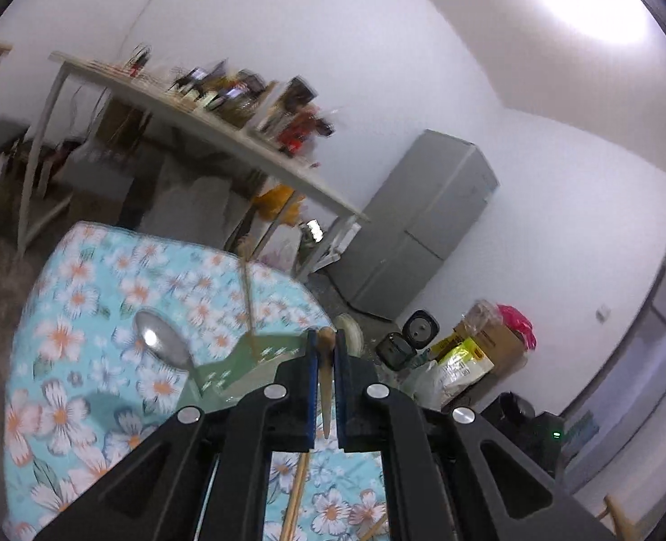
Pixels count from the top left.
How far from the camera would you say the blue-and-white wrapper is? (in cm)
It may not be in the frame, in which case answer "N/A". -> N/A
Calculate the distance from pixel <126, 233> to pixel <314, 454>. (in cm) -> 47
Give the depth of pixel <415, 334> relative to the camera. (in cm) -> 187
